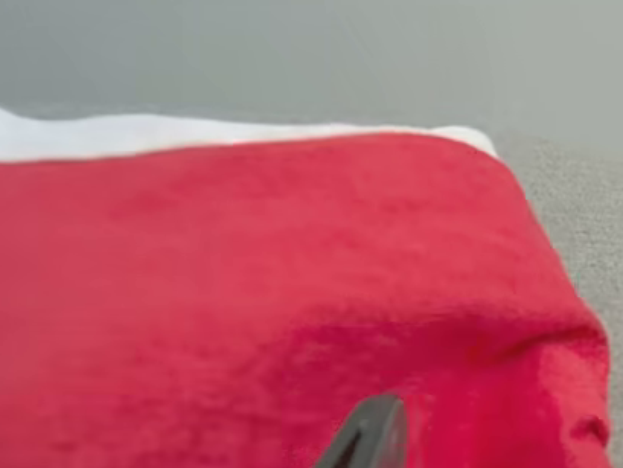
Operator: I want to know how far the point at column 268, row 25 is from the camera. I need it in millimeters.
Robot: 545 mm
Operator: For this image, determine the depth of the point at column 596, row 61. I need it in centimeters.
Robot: 56.8 cm
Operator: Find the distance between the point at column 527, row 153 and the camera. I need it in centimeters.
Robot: 30.0 cm
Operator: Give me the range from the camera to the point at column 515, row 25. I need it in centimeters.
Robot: 54.8 cm
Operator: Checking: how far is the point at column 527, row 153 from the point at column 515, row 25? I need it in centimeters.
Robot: 28.1 cm
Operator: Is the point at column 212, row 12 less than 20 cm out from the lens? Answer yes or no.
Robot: no
